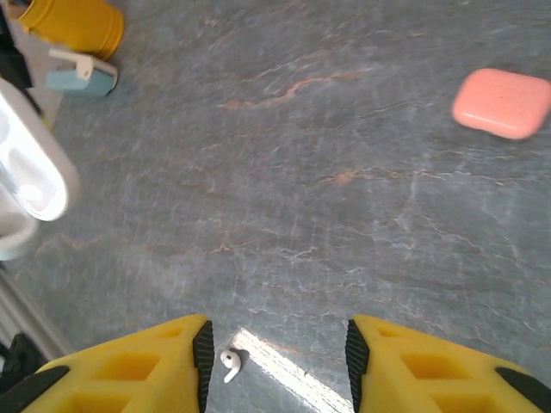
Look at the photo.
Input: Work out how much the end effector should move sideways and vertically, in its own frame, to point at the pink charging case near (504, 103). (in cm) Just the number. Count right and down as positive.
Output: 16.2, -3.2
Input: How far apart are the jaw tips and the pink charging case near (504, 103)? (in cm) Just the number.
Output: 24.3
